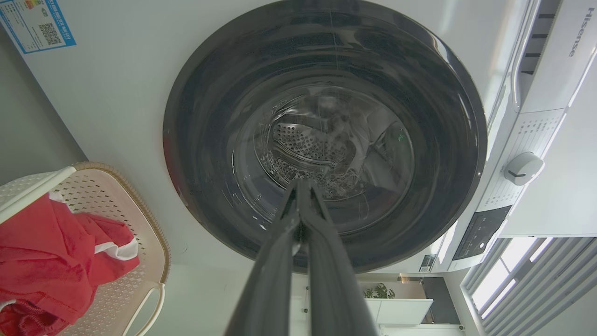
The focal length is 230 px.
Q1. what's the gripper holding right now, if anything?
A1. nothing, it looks empty

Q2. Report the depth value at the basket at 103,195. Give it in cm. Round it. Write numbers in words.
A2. thirty-seven centimetres

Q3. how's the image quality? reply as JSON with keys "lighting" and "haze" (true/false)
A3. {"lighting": "bright", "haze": true}

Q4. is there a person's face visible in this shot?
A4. no, none visible

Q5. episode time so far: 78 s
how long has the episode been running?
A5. 78 s

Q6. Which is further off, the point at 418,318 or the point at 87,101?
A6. the point at 418,318

